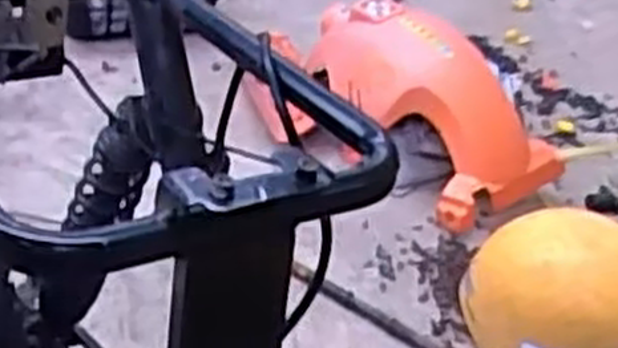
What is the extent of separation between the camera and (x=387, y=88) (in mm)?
1458

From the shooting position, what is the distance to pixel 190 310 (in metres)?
0.451

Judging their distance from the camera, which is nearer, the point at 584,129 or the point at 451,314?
the point at 451,314

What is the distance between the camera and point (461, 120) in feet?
5.071

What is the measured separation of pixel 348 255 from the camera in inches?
55.03

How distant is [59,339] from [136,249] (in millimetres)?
501

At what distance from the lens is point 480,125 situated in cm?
154.0

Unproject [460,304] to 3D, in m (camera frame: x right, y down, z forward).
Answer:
(0.175, 0.153, 1.279)

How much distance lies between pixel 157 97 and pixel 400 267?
764 millimetres

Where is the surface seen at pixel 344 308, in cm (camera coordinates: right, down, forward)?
(4.1, 16.1, 128.6)

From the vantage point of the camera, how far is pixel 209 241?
16.97 inches

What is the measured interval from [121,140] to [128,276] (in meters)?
0.588

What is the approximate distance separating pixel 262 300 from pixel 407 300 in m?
0.875

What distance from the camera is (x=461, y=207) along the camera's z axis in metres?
1.454

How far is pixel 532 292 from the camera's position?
1223mm

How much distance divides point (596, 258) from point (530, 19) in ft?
3.256

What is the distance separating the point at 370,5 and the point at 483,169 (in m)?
0.305

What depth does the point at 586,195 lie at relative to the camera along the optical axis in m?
1.549

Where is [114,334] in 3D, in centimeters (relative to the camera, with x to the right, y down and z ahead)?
(-21.9, 18.1, 117.7)
